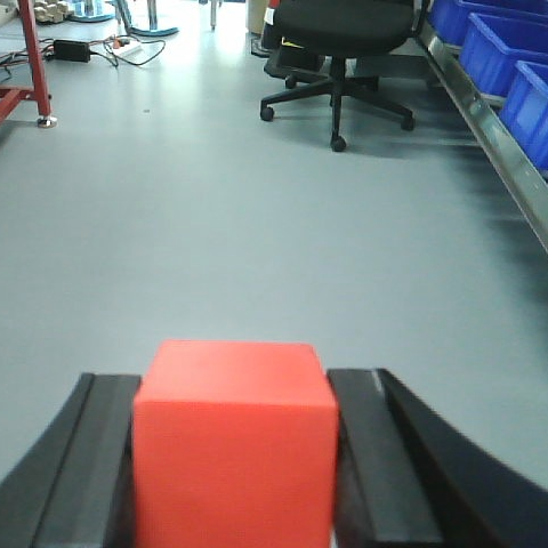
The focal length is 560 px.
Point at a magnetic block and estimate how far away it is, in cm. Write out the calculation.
Pixel: (235, 419)
Endpoints: (134, 444), (336, 444)
Apparent size = 336 - 134 = 202 px
Actual size ≈ 3.3 cm
Distance = focal length * actual size / apparent size = 560 * 3.3 / 202 = 9.1 cm
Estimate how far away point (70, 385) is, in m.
1.272
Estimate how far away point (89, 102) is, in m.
2.465
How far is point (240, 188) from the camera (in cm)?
194.5
